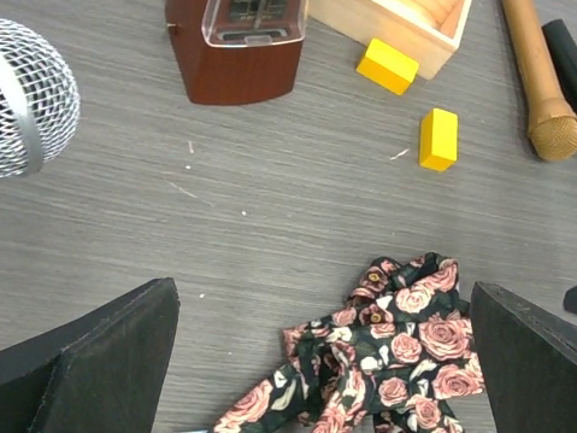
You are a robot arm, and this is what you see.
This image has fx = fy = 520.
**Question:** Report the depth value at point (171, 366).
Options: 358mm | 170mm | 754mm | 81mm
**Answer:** 358mm

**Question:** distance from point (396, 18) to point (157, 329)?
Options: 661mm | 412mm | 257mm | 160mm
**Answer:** 412mm

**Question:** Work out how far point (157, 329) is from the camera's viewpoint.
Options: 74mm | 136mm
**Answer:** 136mm

